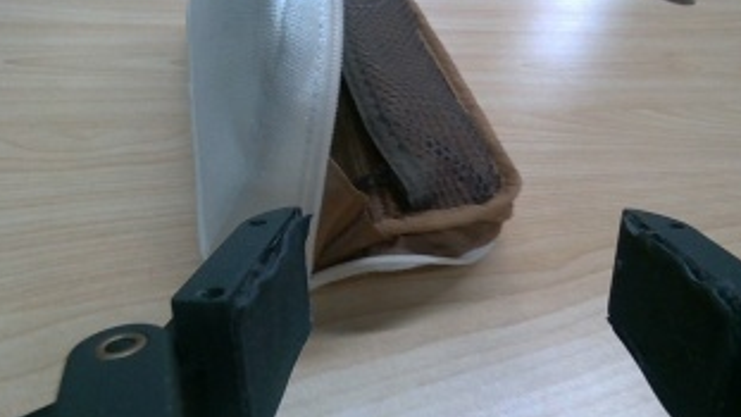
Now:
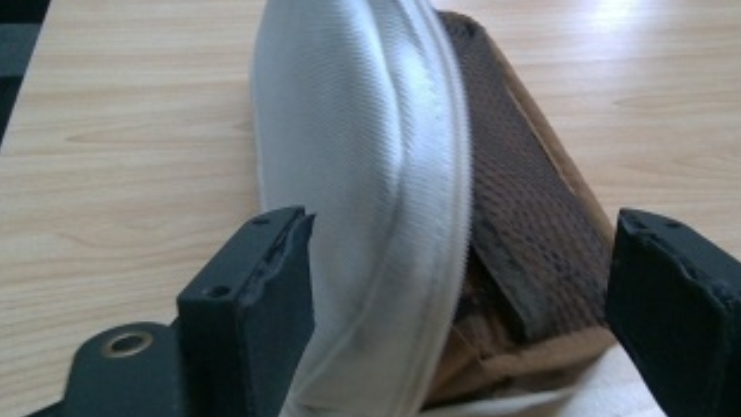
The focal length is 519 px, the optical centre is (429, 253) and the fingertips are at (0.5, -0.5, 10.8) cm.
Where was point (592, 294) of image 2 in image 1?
[469, 178]
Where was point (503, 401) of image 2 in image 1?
[393, 257]
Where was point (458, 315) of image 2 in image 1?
[349, 183]
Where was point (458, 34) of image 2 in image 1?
out of view
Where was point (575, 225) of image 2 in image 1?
[461, 129]
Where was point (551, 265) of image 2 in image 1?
[435, 152]
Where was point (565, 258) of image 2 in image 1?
[449, 149]
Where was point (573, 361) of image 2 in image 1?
[450, 225]
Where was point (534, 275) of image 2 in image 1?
[418, 155]
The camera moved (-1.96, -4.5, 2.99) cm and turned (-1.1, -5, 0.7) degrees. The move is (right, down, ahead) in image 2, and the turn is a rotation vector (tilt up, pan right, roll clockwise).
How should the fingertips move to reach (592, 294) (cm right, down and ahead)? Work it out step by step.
Match in image 1: (469, 178)
Lens distortion: small
Without the rotation = (469, 178) rotated by (1.1, 5, -0.7) degrees = (514, 166)
Parallax in y = 166 - 294 = -128 px
Pixels from centre = 166 - 253 = -87 px
Depth = (focal length * move down - pixels from centre * move ahead) / parallax = (519 * (-4.5) - (-87) * 2.99) / (-128) = (-2335.5 - (-260.13)) / (-128) = -2075.37 / (-128) = 16.2 cm
Right of the camera = (x - centre x) * depth / focal length = (592 - 429) * 16.2 / 519 = 5.1 cm
Down from the camera = (y - centre y) * depth / focal length = (294 - 253) * 16.2 / 519 = 1.3 cm
From the fingertips = (right, down, depth) - fingertips = (5.1, 1.3, 16.2) - (0.5, -0.5, 10.8) = (4.6, 1.8, 5.4) cm
Would the fingertips close on that exact spot? no
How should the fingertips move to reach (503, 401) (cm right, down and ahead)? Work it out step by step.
Match in image 1: (393, 257)
Lens distortion: small
Without the rotation = (393, 257) rotated by (1.1, 5, -0.7) degrees = (438, 247)
Parallax in y = 247 - 401 = -154 px
Pixels from centre = 247 - 253 = -6 px
Depth = (focal length * move down - pixels from centre * move ahead) / parallax = (519 * (-4.5) - (-6) * 2.99) / (-154) = (-2335.5 - (-17.94)) / (-154) = -2317.56 / (-154) = 15.0 cm
Right of the camera = (x - centre x) * depth / focal length = (503 - 429) * 15.0 / 519 = 2.1 cm
Down from the camera = (y - centre y) * depth / focal length = (401 - 253) * 15.0 / 519 = 4.3 cm
From the fingertips = (right, down, depth) - fingertips = (2.1, 4.3, 15.0) - (0.5, -0.5, 10.8) = (1.6, 4.8, 4.2) cm
Would the fingertips close on that exact spot? no
